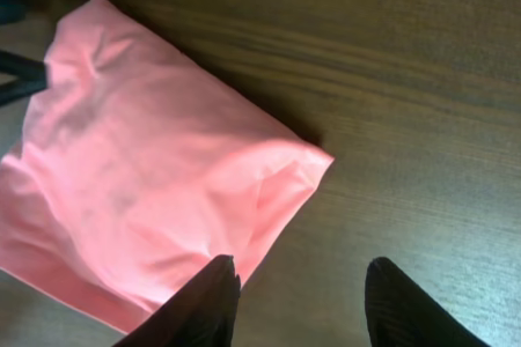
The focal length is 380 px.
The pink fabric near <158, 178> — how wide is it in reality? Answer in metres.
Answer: I'd estimate 0.179m.
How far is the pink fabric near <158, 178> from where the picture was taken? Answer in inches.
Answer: It's 8.8in away.
